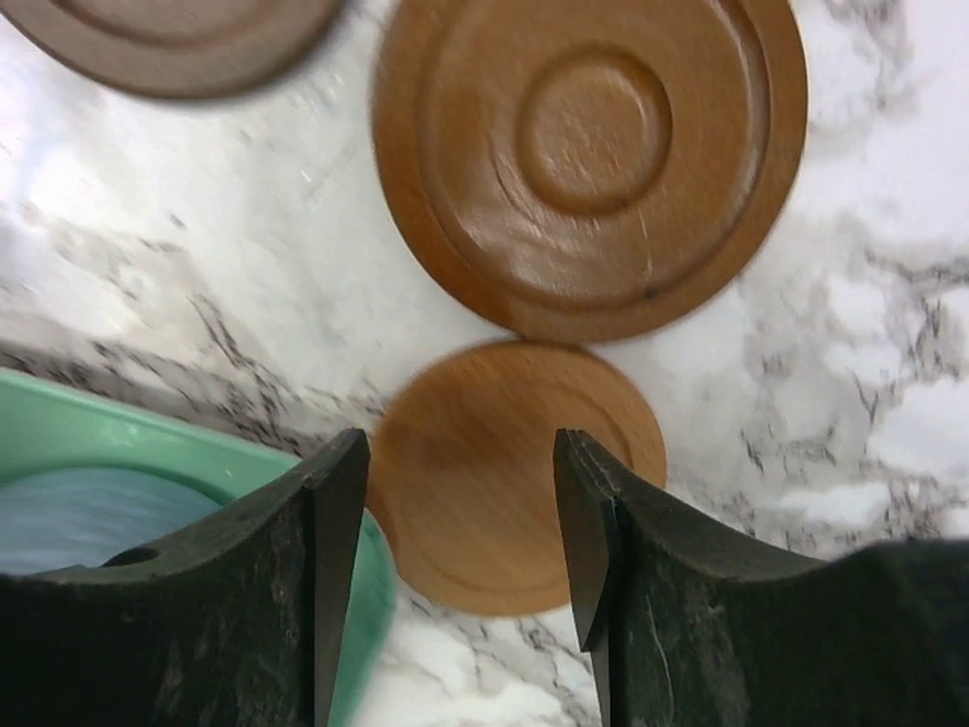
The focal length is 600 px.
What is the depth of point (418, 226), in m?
0.149
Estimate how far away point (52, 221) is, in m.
0.148
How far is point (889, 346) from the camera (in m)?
0.183
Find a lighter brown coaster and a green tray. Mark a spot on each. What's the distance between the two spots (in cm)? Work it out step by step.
Lighter brown coaster: pixel (586, 159), depth ≈ 15.3 cm
Green tray: pixel (55, 427), depth ≈ 16.1 cm
Offset in the image plane ≈ 15.9 cm
Depth offset = 16.1 - 15.3 = 0.8 cm
Straight-line distance = sqrt(offset in the image plane^2 + depth offset^2) = sqrt(15.9^2 + 0.8^2) = 15.9 cm
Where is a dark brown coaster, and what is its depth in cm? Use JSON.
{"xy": [170, 49], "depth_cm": 13.4}
